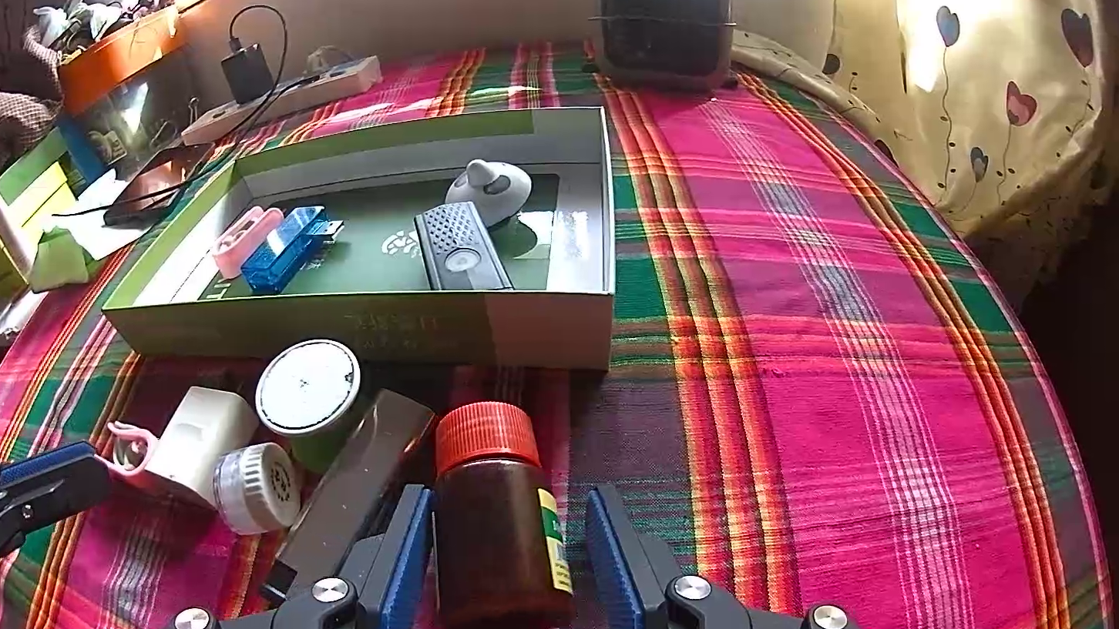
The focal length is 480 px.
how wide would u say the brown bottle is
I need it in centimetres. Answer: 2.9
Who's closer to the camera, the brown bottle or the green box? Answer: brown bottle
